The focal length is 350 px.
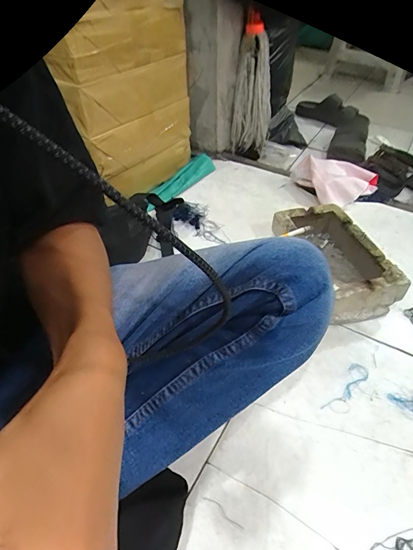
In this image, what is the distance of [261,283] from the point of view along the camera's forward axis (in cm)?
30.4

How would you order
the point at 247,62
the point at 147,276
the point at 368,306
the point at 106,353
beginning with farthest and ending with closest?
the point at 247,62 → the point at 368,306 → the point at 147,276 → the point at 106,353

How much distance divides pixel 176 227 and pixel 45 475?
0.613m

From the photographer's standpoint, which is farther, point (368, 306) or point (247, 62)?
point (247, 62)

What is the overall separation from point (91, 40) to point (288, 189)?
50.8 cm

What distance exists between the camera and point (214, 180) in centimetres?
84.9

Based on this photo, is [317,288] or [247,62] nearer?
[317,288]

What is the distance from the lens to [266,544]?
364mm

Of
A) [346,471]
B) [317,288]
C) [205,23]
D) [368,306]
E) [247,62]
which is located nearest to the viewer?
[317,288]

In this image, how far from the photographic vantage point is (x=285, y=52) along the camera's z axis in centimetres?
100.9

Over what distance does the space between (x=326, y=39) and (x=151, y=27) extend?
120.4cm

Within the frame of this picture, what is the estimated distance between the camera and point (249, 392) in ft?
1.048

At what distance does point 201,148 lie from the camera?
942 mm

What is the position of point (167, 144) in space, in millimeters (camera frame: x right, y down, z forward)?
(-87, -293, 791)

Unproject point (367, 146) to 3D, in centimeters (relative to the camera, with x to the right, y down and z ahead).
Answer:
(54.3, -43.4, 118.8)

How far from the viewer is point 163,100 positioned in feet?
2.400

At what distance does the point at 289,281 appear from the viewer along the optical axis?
0.306 metres

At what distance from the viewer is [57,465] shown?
0.501 ft

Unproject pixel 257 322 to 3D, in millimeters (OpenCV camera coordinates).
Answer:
(44, 41, 308)

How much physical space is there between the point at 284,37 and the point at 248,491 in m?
1.113

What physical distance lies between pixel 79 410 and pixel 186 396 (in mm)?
151

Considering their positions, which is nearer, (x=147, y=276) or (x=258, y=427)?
(x=147, y=276)

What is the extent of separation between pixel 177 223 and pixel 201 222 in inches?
1.99
